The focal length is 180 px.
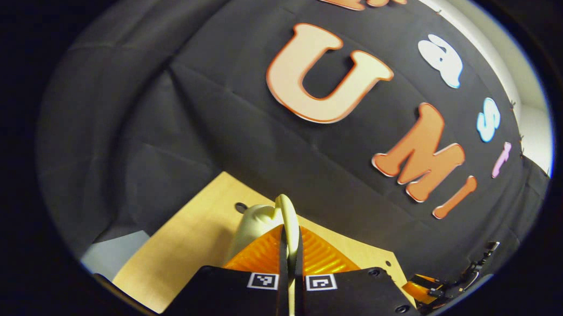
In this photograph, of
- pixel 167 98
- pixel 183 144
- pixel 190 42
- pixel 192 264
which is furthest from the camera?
pixel 183 144

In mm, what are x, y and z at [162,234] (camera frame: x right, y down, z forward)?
(-288, 209, 305)

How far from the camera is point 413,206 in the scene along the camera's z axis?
0.61m

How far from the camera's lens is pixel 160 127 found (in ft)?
1.88

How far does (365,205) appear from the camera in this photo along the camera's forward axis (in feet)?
2.14

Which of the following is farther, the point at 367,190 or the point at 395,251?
the point at 395,251

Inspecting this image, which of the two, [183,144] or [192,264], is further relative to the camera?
[183,144]

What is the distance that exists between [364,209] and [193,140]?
0.80 m

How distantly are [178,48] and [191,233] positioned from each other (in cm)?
67.7

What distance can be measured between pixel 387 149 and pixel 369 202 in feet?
0.90

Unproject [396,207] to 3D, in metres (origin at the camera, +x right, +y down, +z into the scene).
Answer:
(0.510, 0.259, 0.628)

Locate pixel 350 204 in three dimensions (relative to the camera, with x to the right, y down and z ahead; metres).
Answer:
(0.285, 0.227, 0.663)

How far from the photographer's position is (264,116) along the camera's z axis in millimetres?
551

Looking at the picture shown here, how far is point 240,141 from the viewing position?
0.61 m

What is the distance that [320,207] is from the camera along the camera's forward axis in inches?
27.48

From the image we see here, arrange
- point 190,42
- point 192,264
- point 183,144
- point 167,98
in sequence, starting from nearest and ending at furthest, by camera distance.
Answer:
1. point 192,264
2. point 190,42
3. point 167,98
4. point 183,144

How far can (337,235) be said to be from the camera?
0.75 m

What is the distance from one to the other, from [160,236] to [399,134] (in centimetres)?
76.5

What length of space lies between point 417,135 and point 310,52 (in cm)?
47.7

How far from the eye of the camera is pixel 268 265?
7.8 cm

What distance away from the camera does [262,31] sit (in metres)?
0.41

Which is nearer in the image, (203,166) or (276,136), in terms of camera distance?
(276,136)

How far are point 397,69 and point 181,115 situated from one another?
79.2cm
